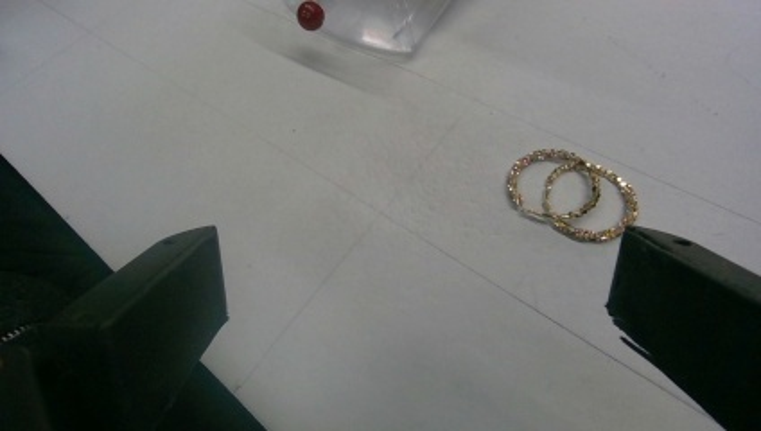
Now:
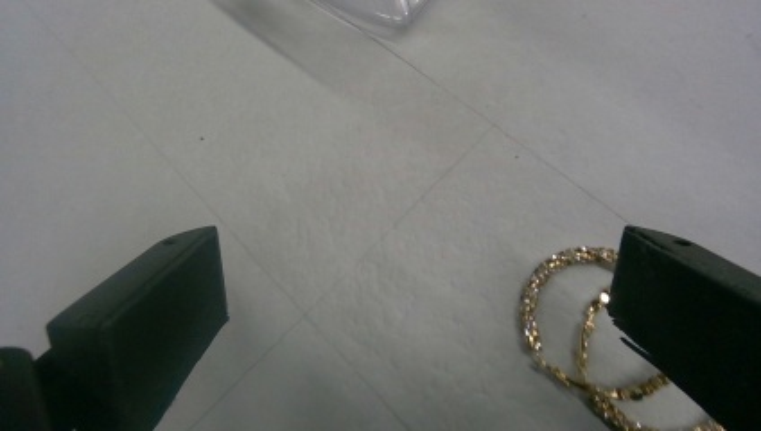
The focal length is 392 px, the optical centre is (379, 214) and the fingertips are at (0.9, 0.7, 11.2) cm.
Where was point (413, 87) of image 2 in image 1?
[422, 86]
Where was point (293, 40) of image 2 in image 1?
[342, 71]
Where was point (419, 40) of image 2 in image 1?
[420, 61]
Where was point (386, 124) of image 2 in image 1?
[410, 107]
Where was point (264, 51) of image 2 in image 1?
[325, 79]
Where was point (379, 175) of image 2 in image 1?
[411, 133]
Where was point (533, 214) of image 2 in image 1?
[506, 140]
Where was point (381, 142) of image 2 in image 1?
[409, 117]
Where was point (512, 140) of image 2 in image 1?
[487, 106]
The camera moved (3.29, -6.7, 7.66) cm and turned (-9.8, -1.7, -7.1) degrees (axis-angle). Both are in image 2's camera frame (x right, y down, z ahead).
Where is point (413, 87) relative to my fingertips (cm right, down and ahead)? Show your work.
In image 1: (422, 86)
Lens distortion: small
With the camera's turn undone = (422, 86) rotated by (9.8, 1.7, 7.1) degrees = (459, 14)
Shift in y = 14 - 87 = -73 px
Pixels from centre = 14 - 214 = -200 px
Depth = (focal length * move down - pixels from centre * move ahead) / shift = (392 * (-6.7) - (-200) * 7.66) / (-73) = (-2626.4 - (-1532)) / (-73) = -1094.4 / (-73) = 15.0 cm
Right of the camera = (x - centre x) * depth / focal length = (413 - 379) * 15.0 / 392 = 1.3 cm
Down from the camera = (y - centre y) * depth / focal length = (87 - 214) * 15.0 / 392 = -4.9 cm
From the fingertips = (right, down, depth) - fingertips = (1.3, -4.9, 15.0) - (0.9, 0.7, 11.2) = (0.4, -5.6, 3.8) cm
Between the fingers? no
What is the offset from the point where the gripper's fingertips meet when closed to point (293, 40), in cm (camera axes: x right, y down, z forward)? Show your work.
In image 1: (342, 71)
Lens distortion: small
With the camera's turn undone = (342, 71) rotated by (9.8, 1.7, 7.1) degrees = (375, -14)
Shift in x = 375 - 293 = 82 px
Pixels from centre = 375 - 379 = -4 px
Depth = (focal length * move right - pixels from centre * move ahead) / shift = (392 * 3.29 - (-4) * 7.66) / 82 = (1289.68 - (-30.64)) / 82 = 1320.32 / 82 = 16.1 cm
Right of the camera = (x - centre x) * depth / focal length = (293 - 379) * 16.1 / 392 = -3.5 cm
Down from the camera = (y - centre y) * depth / focal length = (40 - 214) * 16.1 / 392 = -7.1 cm
From the fingertips = (right, down, depth) - fingertips = (-3.5, -7.1, 16.1) - (0.9, 0.7, 11.2) = (-4.4, -7.8, 4.9) cm
Between the fingers? no
